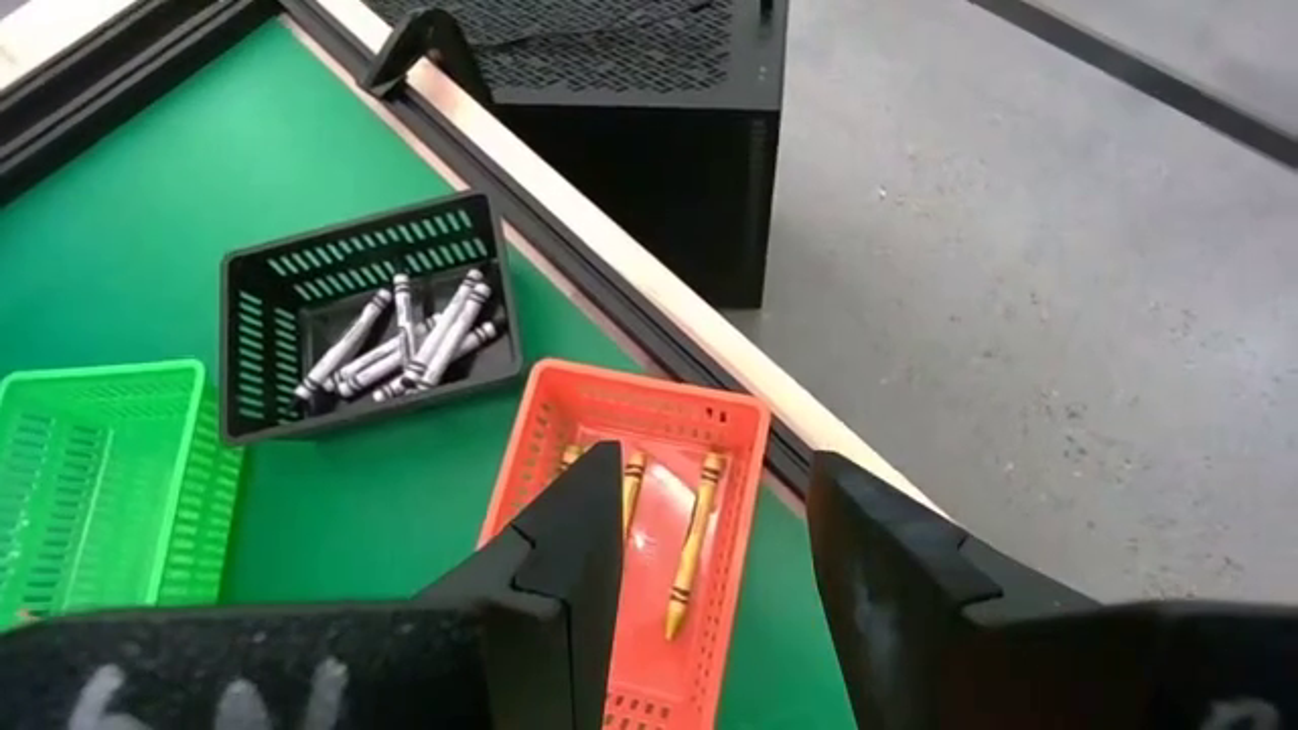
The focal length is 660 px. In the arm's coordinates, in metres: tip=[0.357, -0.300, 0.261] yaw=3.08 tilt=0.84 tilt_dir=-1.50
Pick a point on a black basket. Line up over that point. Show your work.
Black basket: pixel (266, 305)
Where the gripper would land: (746, 625)
Offset right in the picture ≈ -0.261 m
Offset up in the picture ≈ 0.165 m
Picture right, in the arm's axes = (cos(yaw), sin(yaw)) = (cos(3.08), sin(3.08)) = (-0.998, 0.062)
Picture up, in the arm's axes = (-sin(yaw), cos(yaw)) = (-0.062, -0.998)
Move = offset right × picture right + offset up × picture up = -0.261 × (-0.998, 0.062) + 0.165 × (-0.062, -0.998) = (0.250, -0.181) m
New position = tip + move = (0.357, -0.300) + (0.250, -0.181) = (0.607, -0.481) m
Length of the move = √(0.250² + (-0.181)²) = 0.309 m
Already lined up (within 0.02 m)? 0.309 ≥ 0.02, so no
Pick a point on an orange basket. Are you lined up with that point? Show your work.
Orange basket: pixel (698, 414)
Where the gripper would land: (746, 625)
Offset right in the picture ≈ -0.017 m
Offset up in the picture ≈ 0.089 m
Picture right, in the arm's axes = (cos(yaw), sin(yaw)) = (cos(3.08), sin(3.08)) = (-0.998, 0.062)
Picture up, in the arm's axes = (-sin(yaw), cos(yaw)) = (-0.062, -0.998)
Move = offset right × picture right + offset up × picture up = -0.017 × (-0.998, 0.062) + 0.089 × (-0.062, -0.998) = (0.011, -0.090) m
New position = tip + move = (0.357, -0.300) + (0.011, -0.090) = (0.368, -0.390) m
Length of the move = √(0.011² + (-0.090)²) = 0.091 m
Lined up (within 0.02 m)? 0.091 ≥ 0.02, so no
